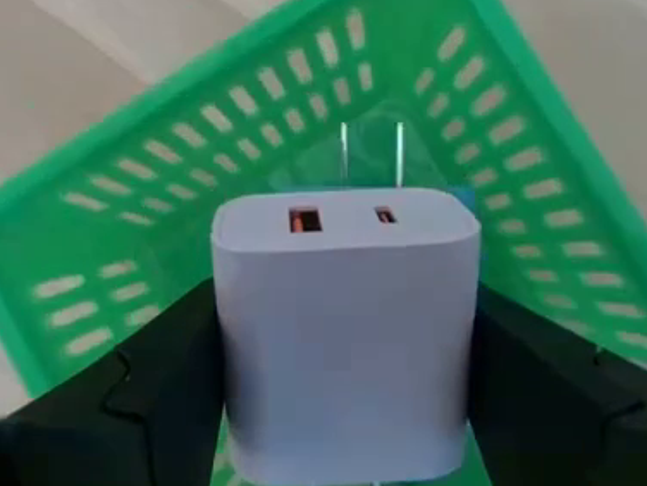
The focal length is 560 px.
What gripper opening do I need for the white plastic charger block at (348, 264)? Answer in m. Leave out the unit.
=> 0.037
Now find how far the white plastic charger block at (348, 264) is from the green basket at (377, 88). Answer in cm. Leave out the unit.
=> 7.4
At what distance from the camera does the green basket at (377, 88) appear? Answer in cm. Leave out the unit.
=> 14.2
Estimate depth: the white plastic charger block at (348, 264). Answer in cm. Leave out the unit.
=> 8.0
